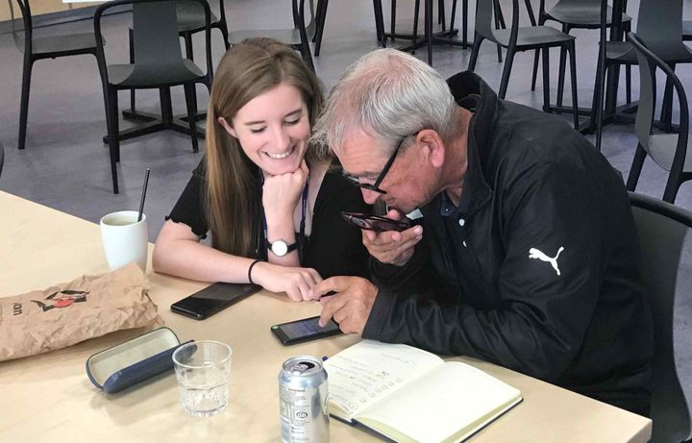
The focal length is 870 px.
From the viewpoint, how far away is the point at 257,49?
179 centimetres

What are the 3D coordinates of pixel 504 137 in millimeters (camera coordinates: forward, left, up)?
(1449, -263, 139)

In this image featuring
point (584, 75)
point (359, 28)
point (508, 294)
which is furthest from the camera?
point (359, 28)

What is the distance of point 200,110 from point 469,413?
4.33 m

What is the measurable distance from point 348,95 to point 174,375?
1.75 feet

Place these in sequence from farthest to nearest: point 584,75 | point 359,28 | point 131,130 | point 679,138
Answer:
1. point 359,28
2. point 584,75
3. point 131,130
4. point 679,138

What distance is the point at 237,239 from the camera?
72.5 inches

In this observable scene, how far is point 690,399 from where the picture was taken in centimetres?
238

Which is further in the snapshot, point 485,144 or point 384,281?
point 384,281

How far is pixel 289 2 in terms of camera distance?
866cm

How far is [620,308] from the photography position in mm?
1501

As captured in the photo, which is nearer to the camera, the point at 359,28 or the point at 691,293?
the point at 691,293

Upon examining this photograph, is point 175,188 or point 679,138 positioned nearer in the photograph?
point 679,138

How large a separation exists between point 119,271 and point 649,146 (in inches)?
82.1

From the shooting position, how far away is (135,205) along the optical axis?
12.8ft

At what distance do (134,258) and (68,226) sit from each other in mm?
342

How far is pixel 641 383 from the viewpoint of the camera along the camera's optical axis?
1538 mm

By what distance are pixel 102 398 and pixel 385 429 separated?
0.43m

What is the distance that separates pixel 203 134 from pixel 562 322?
12.1 feet

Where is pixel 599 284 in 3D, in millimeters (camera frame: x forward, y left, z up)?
(1403, -408, -102)

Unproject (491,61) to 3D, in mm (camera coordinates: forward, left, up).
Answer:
(6246, -1044, 1151)

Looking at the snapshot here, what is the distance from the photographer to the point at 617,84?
4.87 m

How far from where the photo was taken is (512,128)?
146 centimetres
